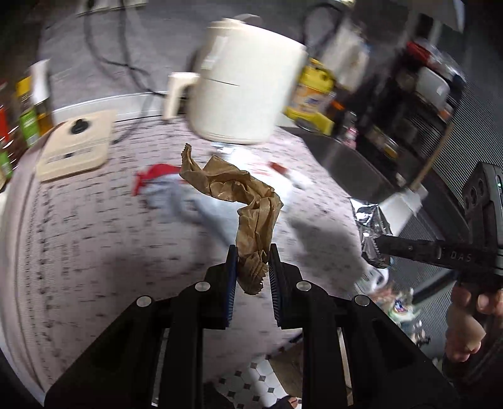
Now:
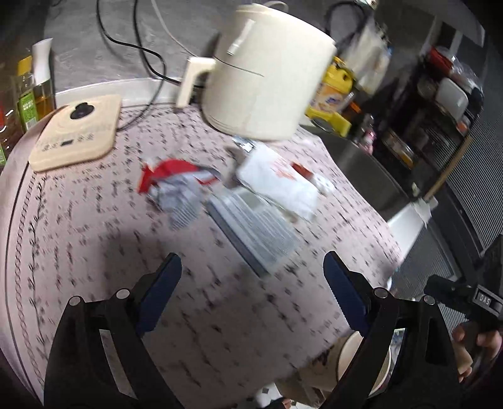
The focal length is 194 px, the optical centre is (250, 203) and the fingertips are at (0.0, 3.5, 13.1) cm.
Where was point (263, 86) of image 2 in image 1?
[240, 95]
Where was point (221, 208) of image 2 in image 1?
[202, 204]
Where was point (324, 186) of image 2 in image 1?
[302, 181]
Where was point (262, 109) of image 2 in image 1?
[240, 115]
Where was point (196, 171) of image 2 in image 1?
[179, 173]
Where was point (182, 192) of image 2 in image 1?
[168, 191]
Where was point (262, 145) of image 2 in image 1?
[241, 148]
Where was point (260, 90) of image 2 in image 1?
[237, 98]
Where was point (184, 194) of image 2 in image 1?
[170, 193]
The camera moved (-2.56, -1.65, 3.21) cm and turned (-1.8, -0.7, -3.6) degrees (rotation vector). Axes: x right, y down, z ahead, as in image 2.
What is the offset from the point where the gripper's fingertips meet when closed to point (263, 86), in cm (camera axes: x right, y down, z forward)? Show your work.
In image 1: (240, 95)
Lens distortion: too large to triangulate
Depth by eye: about 27.4 cm
Right of the camera: about 2.2 cm
Down from the camera: about -18.9 cm
From the fingertips = (right, down, depth) - fingertips = (2.2, -18.9, 27.4) - (0.0, 3.5, 13.1) = (2.2, -22.4, 14.3) cm
Would closing now pinch that exact spot? no
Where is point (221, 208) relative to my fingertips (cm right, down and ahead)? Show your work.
In image 1: (202, 204)
Lens distortion: too large to triangulate
Depth by eye: about 21.5 cm
Right of the camera = (x - centre x) * depth / focal length = (221 - 250) * 21.5 / 194 = -3.2 cm
Down from the camera = (y - centre y) * depth / focal length = (208 - 203) * 21.5 / 194 = 0.6 cm
From the fingertips = (right, down, depth) - fingertips = (-3.2, 0.6, 21.5) - (0.0, 3.5, 13.1) = (-3.2, -2.9, 8.4) cm
Would closing now pinch that exact spot? no
